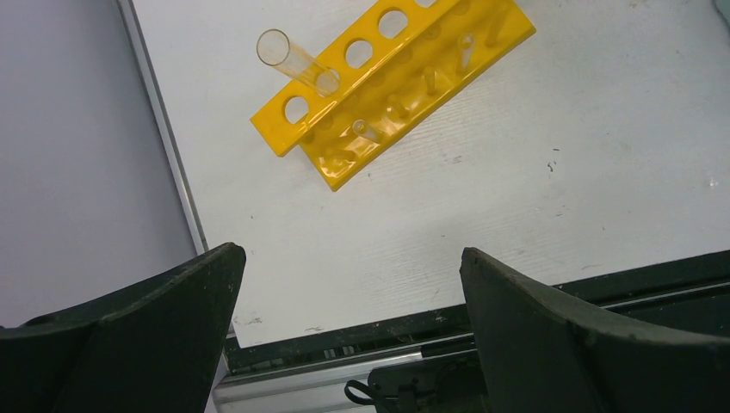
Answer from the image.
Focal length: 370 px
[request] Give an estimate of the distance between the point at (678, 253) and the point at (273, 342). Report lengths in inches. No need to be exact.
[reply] ~16 in.
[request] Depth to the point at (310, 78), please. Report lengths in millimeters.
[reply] ~239 mm.
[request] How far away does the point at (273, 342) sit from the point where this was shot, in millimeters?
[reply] ~421 mm.
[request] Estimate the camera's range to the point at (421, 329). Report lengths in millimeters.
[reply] ~386 mm.
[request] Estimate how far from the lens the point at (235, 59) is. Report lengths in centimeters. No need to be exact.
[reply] ~39 cm.
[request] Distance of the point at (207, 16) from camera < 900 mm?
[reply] Yep.
